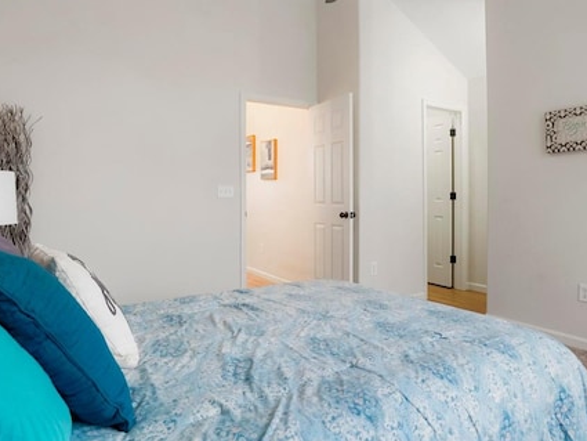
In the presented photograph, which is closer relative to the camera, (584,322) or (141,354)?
(141,354)

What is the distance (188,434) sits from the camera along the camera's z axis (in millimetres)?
950

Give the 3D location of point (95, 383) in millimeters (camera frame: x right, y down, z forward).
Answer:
(-421, 346, 967)

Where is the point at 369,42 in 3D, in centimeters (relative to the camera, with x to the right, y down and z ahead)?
(71, -165, 373)

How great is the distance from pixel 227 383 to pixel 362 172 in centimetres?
286

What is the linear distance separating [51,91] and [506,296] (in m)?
3.78

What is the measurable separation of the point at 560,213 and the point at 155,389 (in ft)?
9.57

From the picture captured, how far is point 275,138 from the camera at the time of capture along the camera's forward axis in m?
5.21

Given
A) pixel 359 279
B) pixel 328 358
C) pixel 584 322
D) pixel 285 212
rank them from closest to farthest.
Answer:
1. pixel 328 358
2. pixel 584 322
3. pixel 359 279
4. pixel 285 212

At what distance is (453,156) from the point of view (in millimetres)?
4669

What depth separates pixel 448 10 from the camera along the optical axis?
3680 mm

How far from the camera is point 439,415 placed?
107 cm

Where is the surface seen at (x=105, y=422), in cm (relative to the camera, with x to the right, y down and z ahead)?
(-41, 44, 99)

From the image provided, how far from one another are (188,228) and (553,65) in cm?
311

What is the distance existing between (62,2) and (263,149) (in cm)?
282

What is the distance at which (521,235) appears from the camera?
3187 millimetres

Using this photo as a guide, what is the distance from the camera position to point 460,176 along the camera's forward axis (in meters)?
4.65

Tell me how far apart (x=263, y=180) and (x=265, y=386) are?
4.46m

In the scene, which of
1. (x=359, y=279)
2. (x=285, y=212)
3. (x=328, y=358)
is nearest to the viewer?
(x=328, y=358)

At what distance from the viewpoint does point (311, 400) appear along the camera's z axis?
1.04 m

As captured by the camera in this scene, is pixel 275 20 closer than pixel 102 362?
No

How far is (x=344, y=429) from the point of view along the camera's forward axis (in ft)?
3.17

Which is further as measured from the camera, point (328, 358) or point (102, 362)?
point (328, 358)
